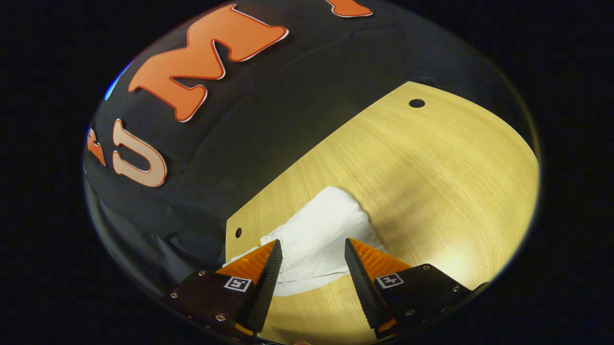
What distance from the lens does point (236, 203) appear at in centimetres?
61.2

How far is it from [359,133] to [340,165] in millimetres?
131

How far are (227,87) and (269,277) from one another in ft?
1.299

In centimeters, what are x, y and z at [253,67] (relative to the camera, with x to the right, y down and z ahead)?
(-12.2, -28.0, 24.8)

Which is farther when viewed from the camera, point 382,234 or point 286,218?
point 286,218

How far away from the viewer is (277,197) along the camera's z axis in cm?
53.0

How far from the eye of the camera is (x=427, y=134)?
278 millimetres

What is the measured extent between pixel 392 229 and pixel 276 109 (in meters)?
0.414

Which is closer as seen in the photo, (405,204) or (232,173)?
(405,204)

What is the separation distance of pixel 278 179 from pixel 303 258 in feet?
1.194

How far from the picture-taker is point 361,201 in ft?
1.056

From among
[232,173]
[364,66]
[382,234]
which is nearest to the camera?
[382,234]

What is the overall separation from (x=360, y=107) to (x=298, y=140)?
253mm

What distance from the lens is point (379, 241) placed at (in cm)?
21.9

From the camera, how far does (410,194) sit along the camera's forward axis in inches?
9.93

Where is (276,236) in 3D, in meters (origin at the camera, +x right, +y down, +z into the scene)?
(-0.088, 0.189, 0.388)

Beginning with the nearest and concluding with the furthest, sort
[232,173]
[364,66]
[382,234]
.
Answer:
[382,234] → [364,66] → [232,173]

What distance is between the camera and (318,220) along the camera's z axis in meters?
0.321

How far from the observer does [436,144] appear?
0.251 m

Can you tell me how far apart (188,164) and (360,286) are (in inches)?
20.79

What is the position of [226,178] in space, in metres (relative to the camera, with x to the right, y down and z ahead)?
(-0.288, 0.011, 0.491)

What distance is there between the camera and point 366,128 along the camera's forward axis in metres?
0.431

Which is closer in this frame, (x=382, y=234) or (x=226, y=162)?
(x=382, y=234)
